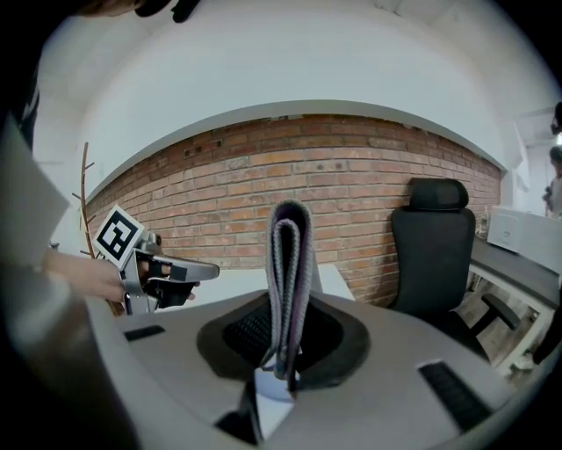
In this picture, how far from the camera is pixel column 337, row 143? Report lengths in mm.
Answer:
498
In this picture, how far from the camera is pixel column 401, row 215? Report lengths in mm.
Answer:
487
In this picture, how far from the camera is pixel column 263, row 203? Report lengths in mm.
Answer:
574
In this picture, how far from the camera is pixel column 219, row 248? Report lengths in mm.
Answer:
635
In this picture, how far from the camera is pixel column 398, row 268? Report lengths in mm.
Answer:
594
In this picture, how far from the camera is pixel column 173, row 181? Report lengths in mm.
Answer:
573
